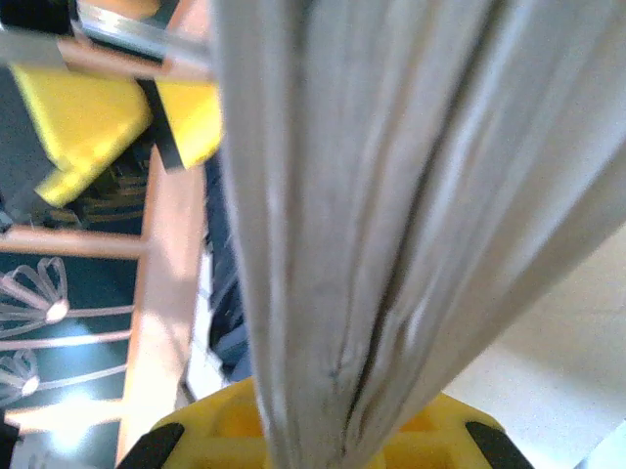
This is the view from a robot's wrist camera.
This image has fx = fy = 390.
Tell me the distance from the viewpoint to the spot at pixel (212, 444).

Measured from the camera, the spot at pixel (212, 444) is 58 millimetres away.

Please determine how far apart the spot at pixel (460, 428) and the spot at pixel (212, 444) are.

The spot at pixel (460, 428) and the spot at pixel (212, 444) sit about 38 millimetres from each other.

Does the spot at pixel (460, 428) or the spot at pixel (613, 256) sit farther from the camera?

Of the two, the spot at pixel (460, 428) and the spot at pixel (613, 256), the farther is the spot at pixel (613, 256).

distance camera the spot at pixel (118, 119)

The estimated depth of the spot at pixel (118, 119) from the camera is 146 millimetres.

Is the spot at pixel (144, 317) nearer to the camera than the spot at pixel (463, 385), or the other way round?

For the spot at pixel (463, 385) versus the spot at pixel (144, 317), closer to the camera is the spot at pixel (463, 385).

